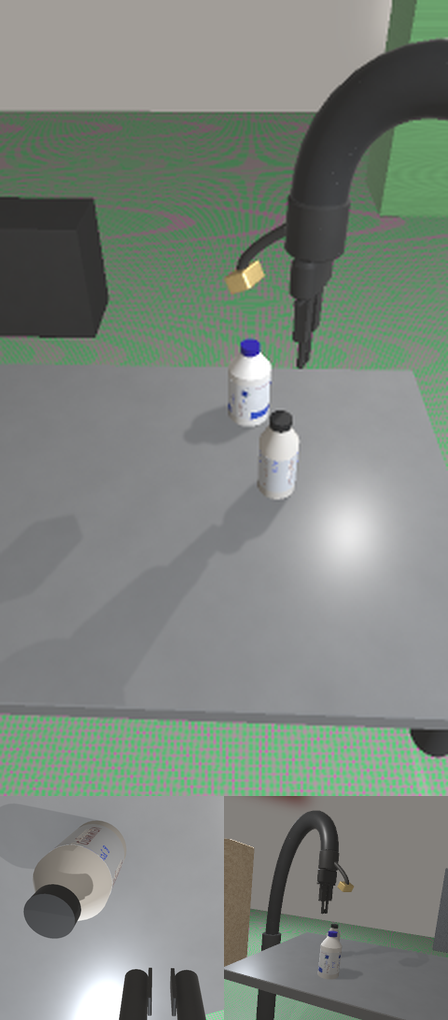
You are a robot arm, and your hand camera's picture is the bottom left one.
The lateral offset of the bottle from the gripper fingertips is 52 millimetres left.
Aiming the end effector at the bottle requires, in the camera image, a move up.
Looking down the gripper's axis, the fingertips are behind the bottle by 71 millimetres.
